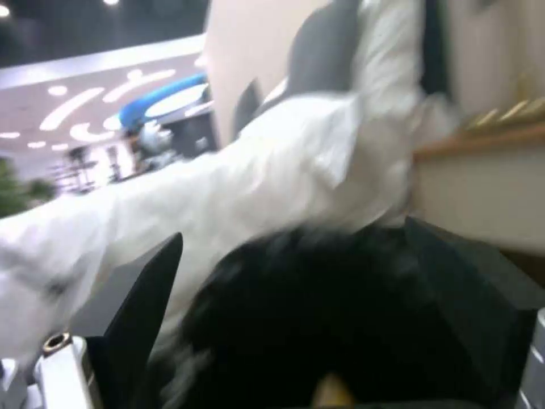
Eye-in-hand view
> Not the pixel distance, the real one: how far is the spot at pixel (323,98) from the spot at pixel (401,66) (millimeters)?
Roughly 374 millimeters
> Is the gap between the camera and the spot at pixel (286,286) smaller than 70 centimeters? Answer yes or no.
Yes
